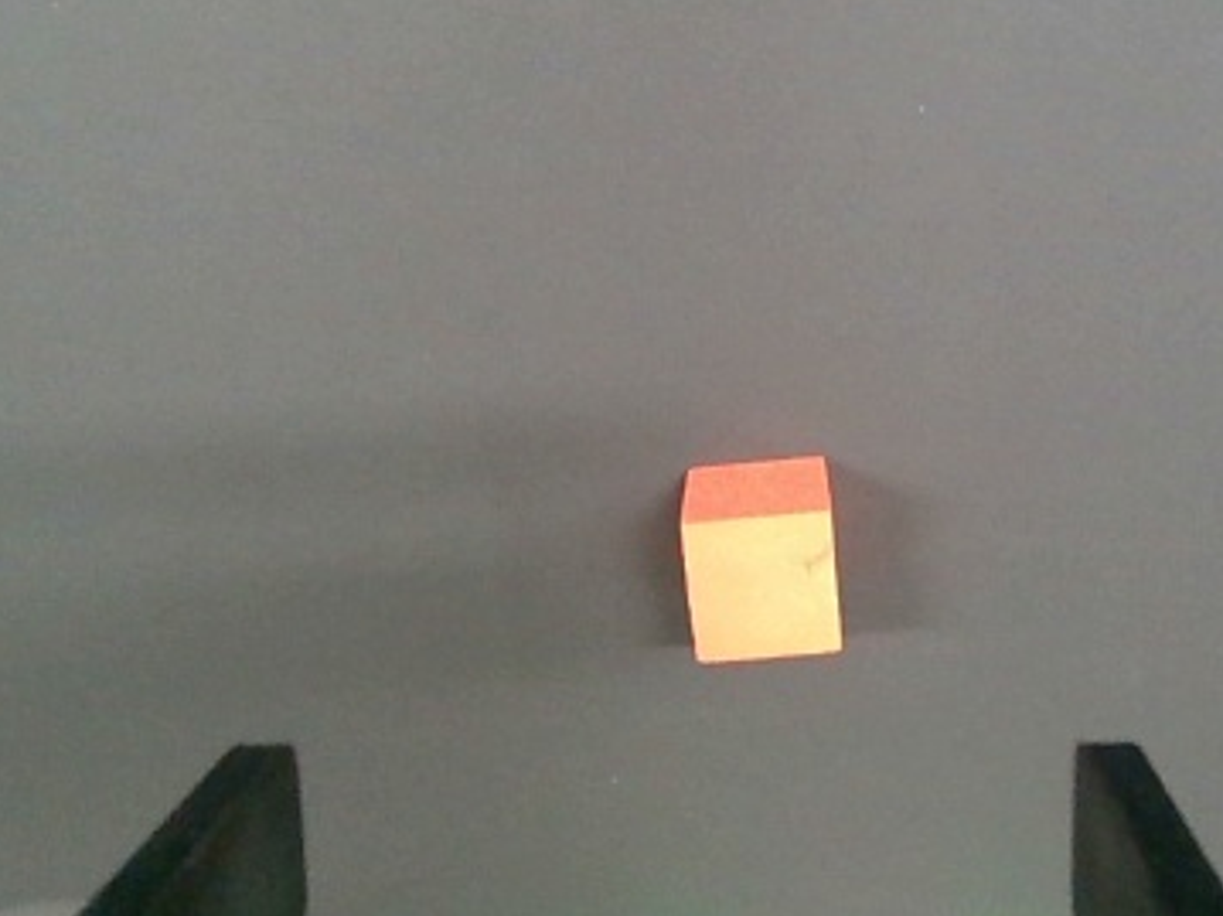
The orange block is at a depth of 0.53 metres.
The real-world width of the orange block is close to 0.06 metres.
